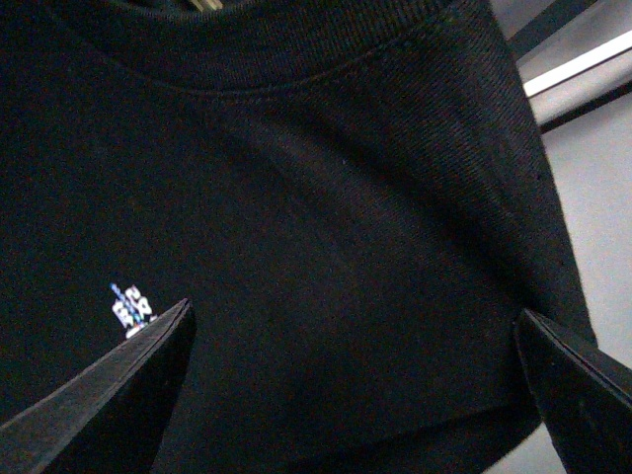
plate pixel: no plate in this image
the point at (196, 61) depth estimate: 9.7cm
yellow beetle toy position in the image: no yellow beetle toy in this image
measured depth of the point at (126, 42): 10.7cm
